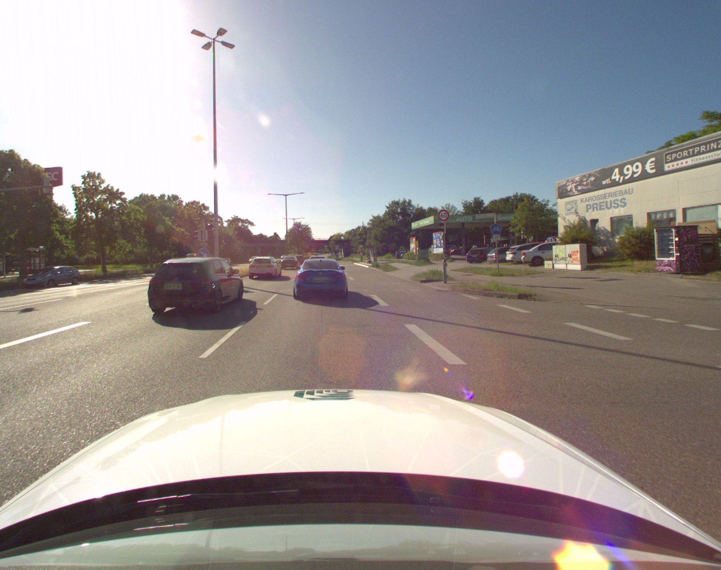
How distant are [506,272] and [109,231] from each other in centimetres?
4364

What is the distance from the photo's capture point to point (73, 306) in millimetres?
11293

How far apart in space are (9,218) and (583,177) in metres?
45.5

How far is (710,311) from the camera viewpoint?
9.79 metres

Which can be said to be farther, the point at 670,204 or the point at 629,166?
the point at 629,166

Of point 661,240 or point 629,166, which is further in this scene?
point 629,166

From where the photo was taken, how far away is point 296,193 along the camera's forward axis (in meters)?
60.3

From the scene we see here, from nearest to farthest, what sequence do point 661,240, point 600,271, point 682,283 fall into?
point 682,283 < point 661,240 < point 600,271

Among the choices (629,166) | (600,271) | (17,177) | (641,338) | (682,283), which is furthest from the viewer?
(17,177)

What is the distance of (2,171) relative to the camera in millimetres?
26107

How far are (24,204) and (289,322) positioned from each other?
3364 cm

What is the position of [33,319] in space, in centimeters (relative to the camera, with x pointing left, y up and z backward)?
(849, -91, -853)

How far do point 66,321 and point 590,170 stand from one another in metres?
31.3

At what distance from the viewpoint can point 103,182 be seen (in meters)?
39.4

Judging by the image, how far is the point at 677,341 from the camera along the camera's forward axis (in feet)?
22.3

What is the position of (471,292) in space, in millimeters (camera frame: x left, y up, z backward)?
(-4031, -245, -14312)

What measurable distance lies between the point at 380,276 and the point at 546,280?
1183cm

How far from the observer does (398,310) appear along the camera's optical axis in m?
10.3

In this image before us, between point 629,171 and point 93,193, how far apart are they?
168 feet

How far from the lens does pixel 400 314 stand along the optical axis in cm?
950

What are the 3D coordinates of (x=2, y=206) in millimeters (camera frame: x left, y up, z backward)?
(31512, 6662, -27797)

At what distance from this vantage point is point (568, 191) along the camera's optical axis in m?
29.8

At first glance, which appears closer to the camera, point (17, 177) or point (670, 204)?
point (670, 204)
